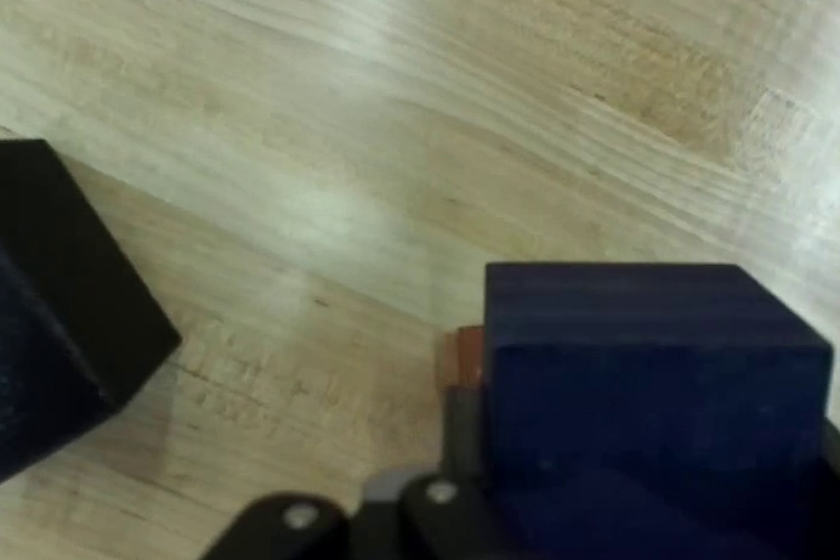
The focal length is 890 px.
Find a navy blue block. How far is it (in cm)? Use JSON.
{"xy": [652, 405], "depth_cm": 13.2}
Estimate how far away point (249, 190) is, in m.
0.246
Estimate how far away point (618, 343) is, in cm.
13.1
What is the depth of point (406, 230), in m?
0.252
